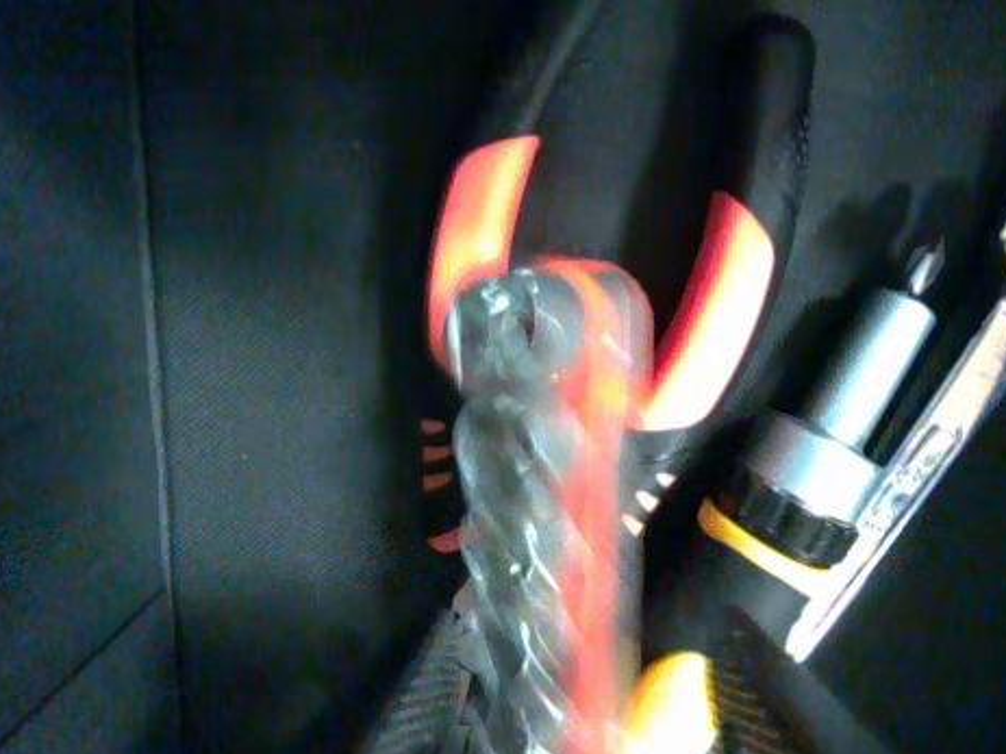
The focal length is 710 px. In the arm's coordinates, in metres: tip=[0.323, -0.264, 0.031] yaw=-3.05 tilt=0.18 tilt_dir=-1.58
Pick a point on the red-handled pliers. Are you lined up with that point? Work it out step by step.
Red-handled pliers: pixel (761, 172)
Where the gripper would land: (580, 640)
Gap right in the image ≈ 0.027 m
Gap up in the image ≈ 0.062 m
Image right, in the arm's axes = (cos(yaw), sin(yaw)) = (cos(-3.05), sin(-3.05)) = (-0.996, -0.091)
Image up, in the arm's axes = (-sin(yaw), cos(yaw)) = (0.091, -0.996)
Move = gap right × image right + gap up × image up = 0.027 × (-0.996, -0.091) + 0.062 × (0.091, -0.996) = (-0.021, -0.064) m
Goal = tip + move = (0.323, -0.264) + (-0.021, -0.064) = (0.302, -0.328) m
Length of the move = √((-0.021)² + (-0.064)²) = 0.067 m
Lined up (within 0.02 m)? 0.067 ≥ 0.02, so no
